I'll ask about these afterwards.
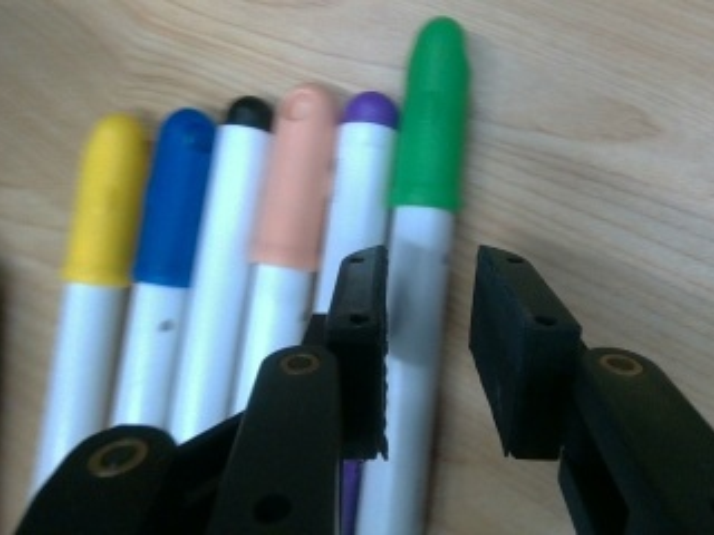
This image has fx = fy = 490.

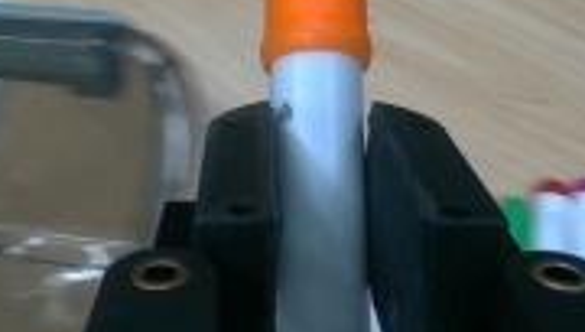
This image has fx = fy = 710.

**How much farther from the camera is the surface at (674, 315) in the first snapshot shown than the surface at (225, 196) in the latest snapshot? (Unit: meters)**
0.031 meters

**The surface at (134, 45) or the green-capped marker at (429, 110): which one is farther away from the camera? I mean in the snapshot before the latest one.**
The surface at (134, 45)

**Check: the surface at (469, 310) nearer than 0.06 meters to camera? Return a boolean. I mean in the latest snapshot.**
False

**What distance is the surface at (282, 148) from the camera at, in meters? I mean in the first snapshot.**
0.121 meters

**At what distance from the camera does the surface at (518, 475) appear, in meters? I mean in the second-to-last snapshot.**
0.116 meters

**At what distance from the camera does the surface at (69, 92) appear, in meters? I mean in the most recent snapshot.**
0.241 meters

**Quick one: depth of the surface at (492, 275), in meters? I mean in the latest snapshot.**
0.077 meters

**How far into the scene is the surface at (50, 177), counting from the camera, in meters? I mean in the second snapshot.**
0.341 meters

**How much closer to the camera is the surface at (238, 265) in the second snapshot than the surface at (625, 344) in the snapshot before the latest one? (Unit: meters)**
0.036 meters

